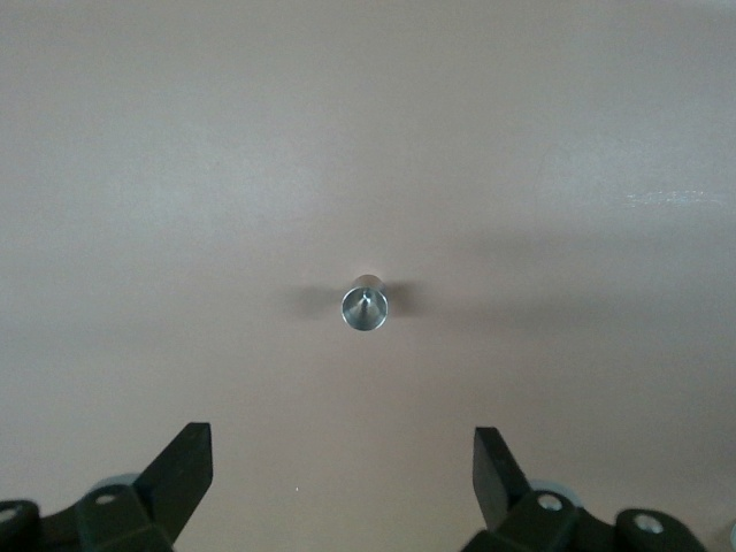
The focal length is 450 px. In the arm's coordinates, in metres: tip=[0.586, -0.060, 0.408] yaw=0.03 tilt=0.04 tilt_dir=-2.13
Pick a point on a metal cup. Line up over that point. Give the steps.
Metal cup: pixel (363, 304)
Going straight down, the gripper lands at: (368, 303)
Error right in the picture ~ -0.005 m
Error up in the picture ~ 0.000 m
Picture right, in the arm's axes = (cos(yaw), sin(yaw)) = (cos(0.03), sin(0.03)) = (1.000, 0.030)
Picture up, in the arm's axes = (-sin(yaw), cos(yaw)) = (-0.030, 1.000)
Move = error right * picture right + error up * picture up = -0.005 * (1.000, 0.030) + 0.000 * (-0.030, 1.000) = (-0.005, 0.000) m
New position = tip + move = (0.586, -0.060) + (-0.005, 0.000) = (0.581, -0.060) m
Distance to move = sqrt((-0.005)**2 + 0.000**2) = 0.005 m
Already lined up (within 0.02 m)? 0.005 < 0.02, so yes
